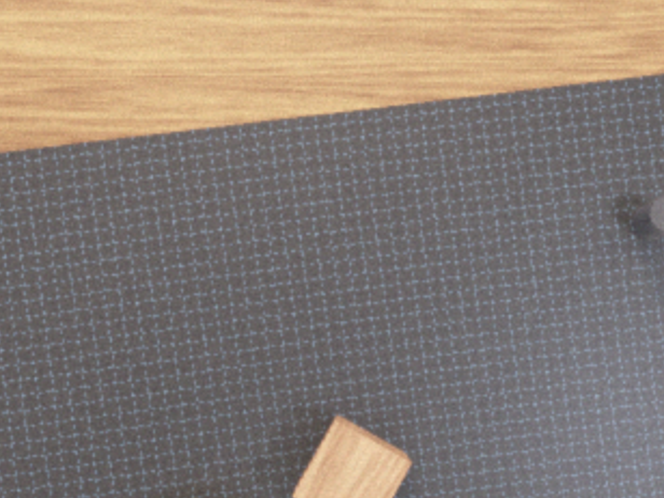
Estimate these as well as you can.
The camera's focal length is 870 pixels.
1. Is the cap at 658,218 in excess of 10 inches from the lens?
yes
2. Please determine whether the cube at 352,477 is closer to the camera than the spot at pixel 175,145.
yes
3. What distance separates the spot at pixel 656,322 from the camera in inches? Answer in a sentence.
Relative to the camera, the spot at pixel 656,322 sits at a depth of 18.4 inches.
